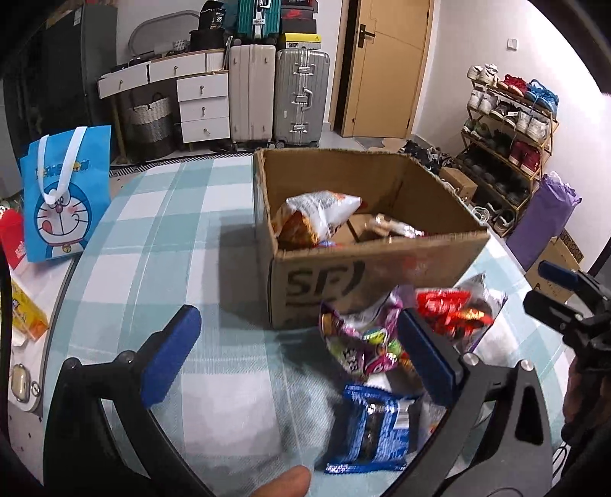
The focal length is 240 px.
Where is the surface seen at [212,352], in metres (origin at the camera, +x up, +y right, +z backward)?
(-0.123, -0.095, -0.226)

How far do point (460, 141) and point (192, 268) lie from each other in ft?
8.747

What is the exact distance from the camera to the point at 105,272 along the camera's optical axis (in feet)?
0.914

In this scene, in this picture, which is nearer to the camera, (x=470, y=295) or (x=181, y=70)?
(x=470, y=295)

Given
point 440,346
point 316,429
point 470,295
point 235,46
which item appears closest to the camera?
point 440,346

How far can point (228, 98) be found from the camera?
135.3cm

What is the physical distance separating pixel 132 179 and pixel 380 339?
2.061ft

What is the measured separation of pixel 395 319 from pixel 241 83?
1.603 metres

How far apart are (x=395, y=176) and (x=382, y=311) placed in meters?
0.241

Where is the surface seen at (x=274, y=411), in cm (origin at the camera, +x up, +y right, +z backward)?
(-16.8, -2.4, -18.7)

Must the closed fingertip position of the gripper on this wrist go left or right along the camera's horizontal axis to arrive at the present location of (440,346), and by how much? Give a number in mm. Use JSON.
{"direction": "right", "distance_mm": 55}

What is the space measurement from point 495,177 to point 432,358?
86.44 inches

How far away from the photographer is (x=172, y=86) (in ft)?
4.152

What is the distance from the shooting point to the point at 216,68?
3.880ft

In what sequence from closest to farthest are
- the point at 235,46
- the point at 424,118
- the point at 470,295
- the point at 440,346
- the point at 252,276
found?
the point at 440,346 → the point at 470,295 → the point at 252,276 → the point at 235,46 → the point at 424,118

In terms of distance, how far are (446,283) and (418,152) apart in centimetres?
216.6

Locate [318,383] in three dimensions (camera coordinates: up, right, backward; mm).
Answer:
(-148, 21, -213)

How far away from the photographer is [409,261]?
19.6cm

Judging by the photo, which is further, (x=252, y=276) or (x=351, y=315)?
(x=252, y=276)

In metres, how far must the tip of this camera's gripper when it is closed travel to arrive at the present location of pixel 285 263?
0.043

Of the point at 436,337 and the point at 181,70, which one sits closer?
the point at 436,337

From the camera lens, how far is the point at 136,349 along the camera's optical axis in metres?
0.209

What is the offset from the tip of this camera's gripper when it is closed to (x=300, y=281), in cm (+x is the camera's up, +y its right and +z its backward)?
(0.2, 0.2, -5.8)

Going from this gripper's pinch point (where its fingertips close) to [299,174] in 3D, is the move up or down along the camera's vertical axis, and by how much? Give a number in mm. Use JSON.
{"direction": "up", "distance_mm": 130}

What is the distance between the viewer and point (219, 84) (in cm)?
126.5

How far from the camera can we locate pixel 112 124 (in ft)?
4.558

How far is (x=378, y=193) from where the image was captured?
1.224ft
